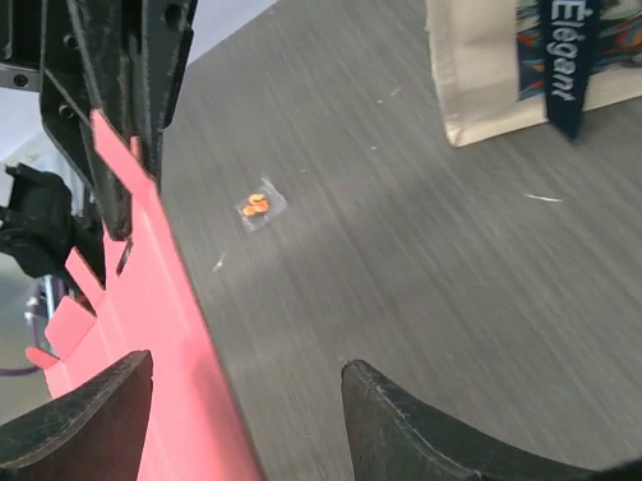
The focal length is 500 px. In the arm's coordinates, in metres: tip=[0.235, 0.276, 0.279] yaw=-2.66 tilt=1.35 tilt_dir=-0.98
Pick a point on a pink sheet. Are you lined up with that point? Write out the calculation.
Pink sheet: at (176, 434)
Going straight down, the gripper lands at: (399, 472)
Offset right in the picture ~ -0.044 m
Offset up in the picture ~ -0.011 m (measured parallel to the ground, though from here the point appears above the landing spot)
Picture right, in the arm's axes = (cos(yaw), sin(yaw)) = (cos(-2.66), sin(-2.66)) = (-0.886, -0.463)
Picture up, in the arm's axes = (-sin(yaw), cos(yaw)) = (0.463, -0.886)
Move = offset right * picture right + offset up * picture up = -0.044 * (-0.886, -0.463) + (-0.011) * (0.463, -0.886) = (0.034, 0.030) m
New position = tip + move = (0.235, 0.276) + (0.034, 0.030) = (0.269, 0.306) m
Length of the move = sqrt(0.034**2 + 0.030**2) = 0.045 m
Lined up (within 0.02 m)? 0.045 >= 0.02, so no
